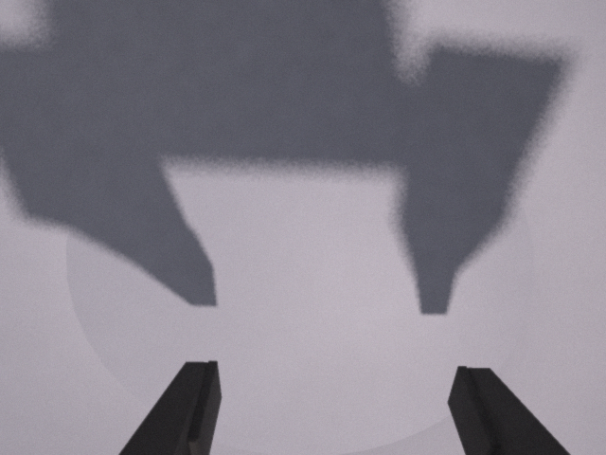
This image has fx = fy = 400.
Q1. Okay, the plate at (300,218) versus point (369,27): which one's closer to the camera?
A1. Point (369,27).

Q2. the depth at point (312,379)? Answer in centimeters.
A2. 14.6 centimeters.

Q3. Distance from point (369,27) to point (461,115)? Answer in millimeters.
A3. 32 millimeters.

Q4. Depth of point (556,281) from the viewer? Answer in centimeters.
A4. 12.2 centimeters.

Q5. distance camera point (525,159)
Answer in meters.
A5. 0.105 meters.

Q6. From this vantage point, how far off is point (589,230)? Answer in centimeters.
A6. 11.1 centimeters.

